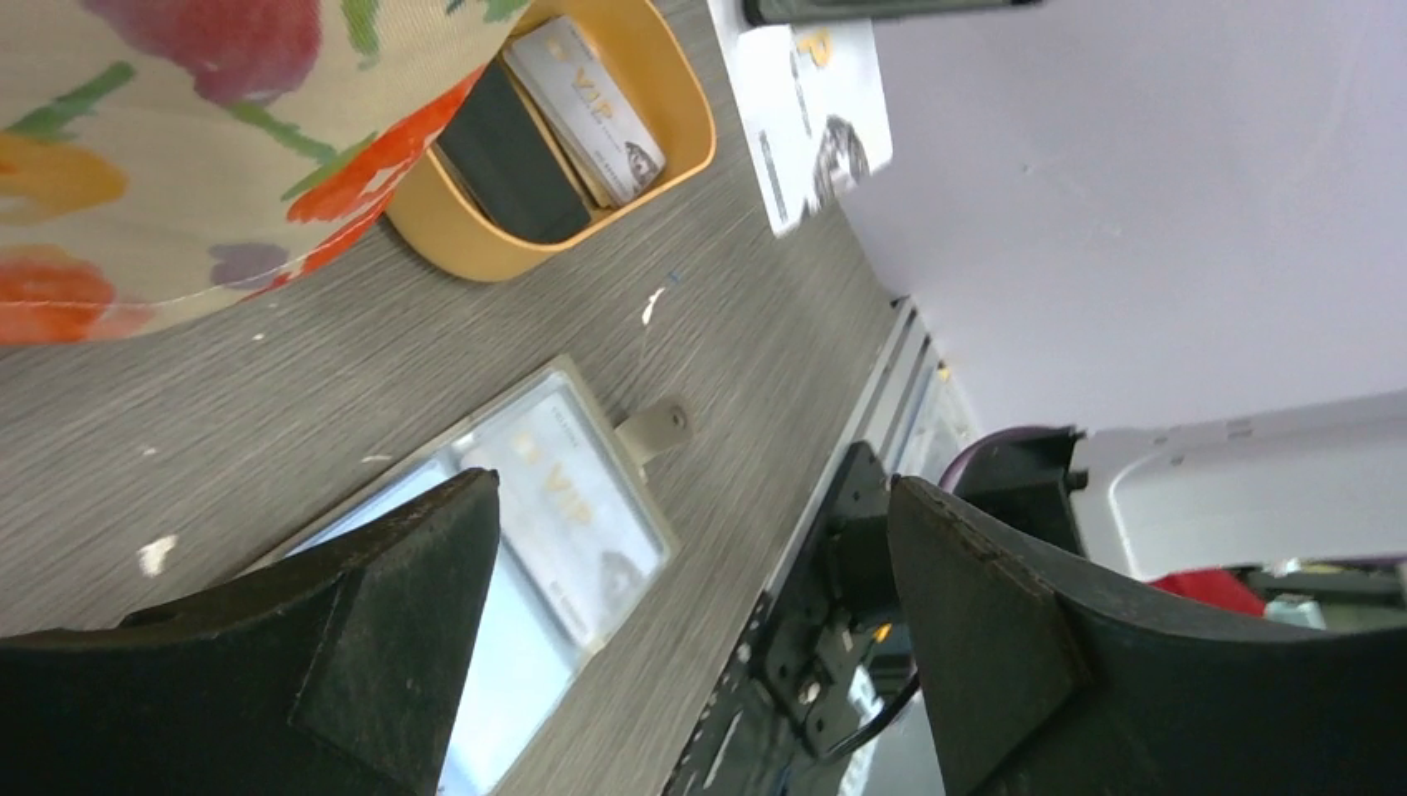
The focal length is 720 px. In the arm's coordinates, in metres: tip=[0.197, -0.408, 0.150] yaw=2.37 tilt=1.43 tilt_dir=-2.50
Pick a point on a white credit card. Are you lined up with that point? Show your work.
White credit card: at (813, 108)
Going straight down, the gripper lands at: (383, 587)
Offset right in the picture ≈ 0.017 m
Offset up in the picture ≈ 0.107 m
Picture right, in the arm's axes = (cos(yaw), sin(yaw)) = (cos(2.37), sin(2.37)) = (-0.717, 0.697)
Picture up, in the arm's axes = (-sin(yaw), cos(yaw)) = (-0.697, -0.717)
Move = offset right × picture right + offset up × picture up = 0.017 × (-0.717, 0.697) + 0.107 × (-0.697, -0.717) = (-0.087, -0.065) m
New position = tip + move = (0.197, -0.408) + (-0.087, -0.065) = (0.110, -0.473) m
Distance to move = √((-0.087)² + (-0.065)²) = 0.109 m
Lined up (within 0.02 m)? 0.109 ≥ 0.02, so no
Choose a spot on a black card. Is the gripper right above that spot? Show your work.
Black card: at (506, 158)
Going straight down, the gripper lands at: (383, 587)
Offset right in the picture ≈ 0.005 m
Offset up in the picture ≈ 0.176 m
Picture right, in the arm's axes = (cos(yaw), sin(yaw)) = (cos(2.37), sin(2.37)) = (-0.717, 0.697)
Picture up, in the arm's axes = (-sin(yaw), cos(yaw)) = (-0.697, -0.717)
Move = offset right × picture right + offset up × picture up = 0.005 × (-0.717, 0.697) + 0.176 × (-0.697, -0.717) = (-0.126, -0.123) m
New position = tip + move = (0.197, -0.408) + (-0.126, -0.123) = (0.071, -0.531) m
Distance to move = √((-0.126)² + (-0.123)²) = 0.176 m
Lined up (within 0.02 m)? 0.176 ≥ 0.02, so no
